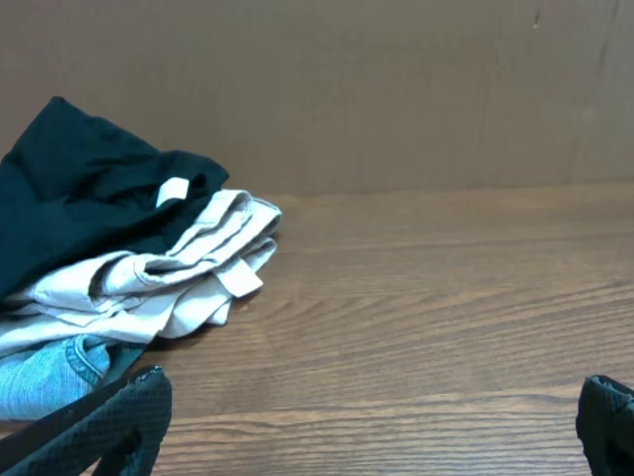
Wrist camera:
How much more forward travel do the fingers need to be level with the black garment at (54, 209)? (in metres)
0.243 m.

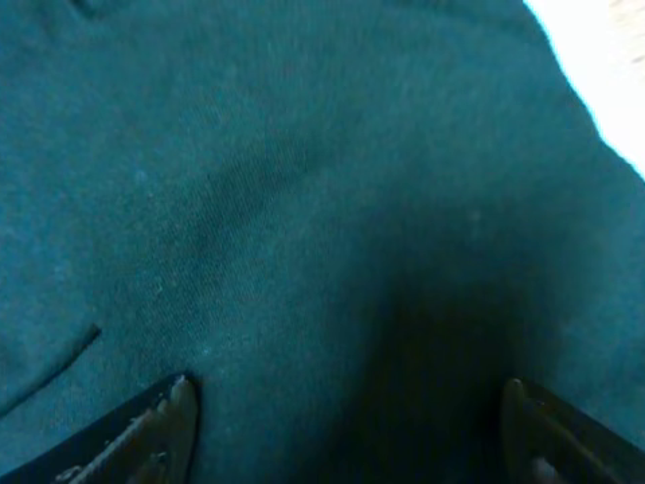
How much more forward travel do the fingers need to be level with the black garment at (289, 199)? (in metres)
0.029 m.

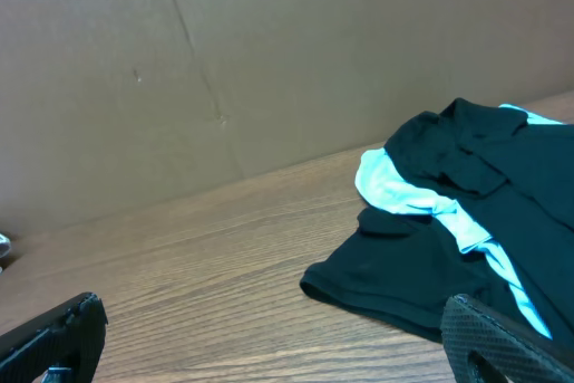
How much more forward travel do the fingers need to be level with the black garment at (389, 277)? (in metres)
0.192 m.

